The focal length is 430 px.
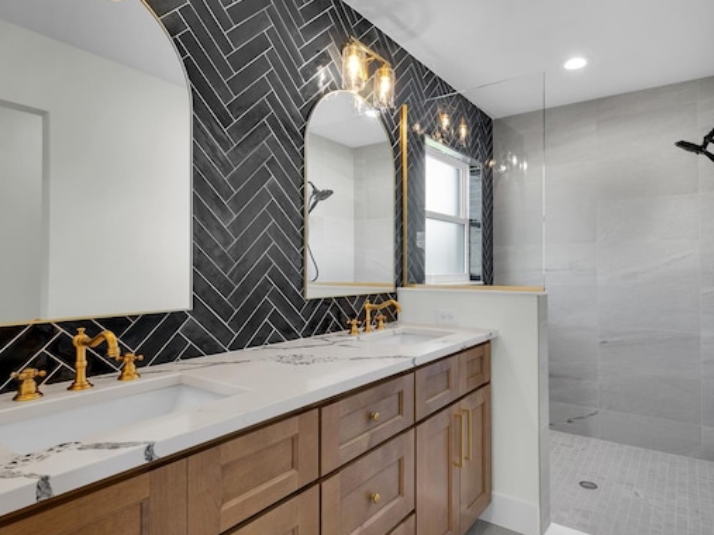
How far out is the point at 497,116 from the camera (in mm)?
2410

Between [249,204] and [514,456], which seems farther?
[514,456]

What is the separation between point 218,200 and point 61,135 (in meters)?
0.48

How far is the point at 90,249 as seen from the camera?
4.23ft

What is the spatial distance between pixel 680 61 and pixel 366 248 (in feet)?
7.67

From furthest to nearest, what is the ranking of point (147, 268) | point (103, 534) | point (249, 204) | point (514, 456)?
point (514, 456), point (249, 204), point (147, 268), point (103, 534)

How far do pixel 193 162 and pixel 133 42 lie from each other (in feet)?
1.27

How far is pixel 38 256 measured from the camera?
3.94ft

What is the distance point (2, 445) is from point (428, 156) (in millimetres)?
2355

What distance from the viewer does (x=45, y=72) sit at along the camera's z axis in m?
1.20

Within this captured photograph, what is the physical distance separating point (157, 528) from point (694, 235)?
3.34 metres

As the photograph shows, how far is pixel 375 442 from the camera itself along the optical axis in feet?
4.33

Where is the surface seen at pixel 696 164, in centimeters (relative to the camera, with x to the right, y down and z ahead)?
(231, -71, 270)

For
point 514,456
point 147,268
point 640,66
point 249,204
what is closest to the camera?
point 147,268

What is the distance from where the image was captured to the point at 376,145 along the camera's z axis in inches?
92.9

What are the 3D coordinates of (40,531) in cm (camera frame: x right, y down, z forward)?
(-46, 39, 69)

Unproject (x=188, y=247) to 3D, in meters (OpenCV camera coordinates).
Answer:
(-0.56, -0.07, 1.49)

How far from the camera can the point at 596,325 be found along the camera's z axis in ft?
10.1

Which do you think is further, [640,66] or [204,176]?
[640,66]

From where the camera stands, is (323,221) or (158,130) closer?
(158,130)

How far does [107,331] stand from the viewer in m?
1.20

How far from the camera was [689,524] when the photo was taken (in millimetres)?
1992

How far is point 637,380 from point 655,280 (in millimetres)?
729
